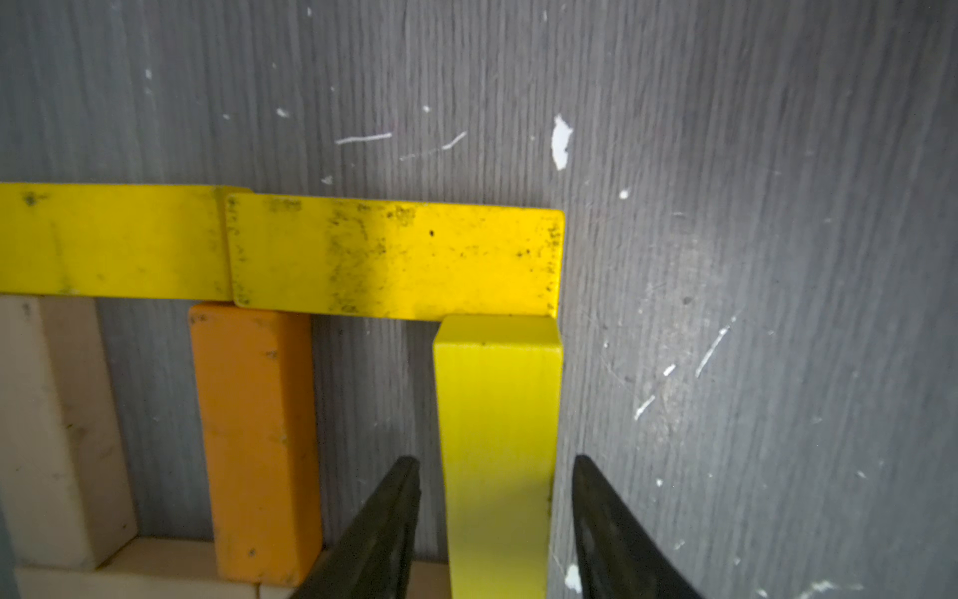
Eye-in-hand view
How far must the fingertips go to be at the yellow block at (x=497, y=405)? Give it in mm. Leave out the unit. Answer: 32
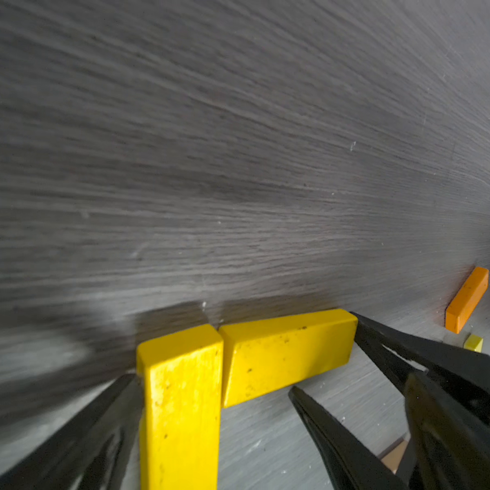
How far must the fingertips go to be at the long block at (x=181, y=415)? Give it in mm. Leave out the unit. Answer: 33
